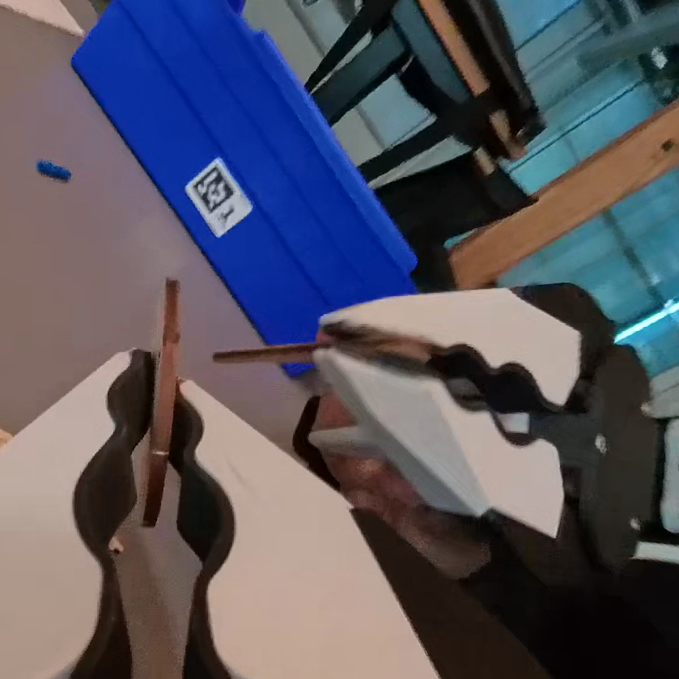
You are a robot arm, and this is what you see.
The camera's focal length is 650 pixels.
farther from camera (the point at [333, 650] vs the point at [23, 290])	The point at [23, 290]
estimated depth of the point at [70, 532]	8.0 centimeters
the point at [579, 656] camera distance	36.8 centimeters
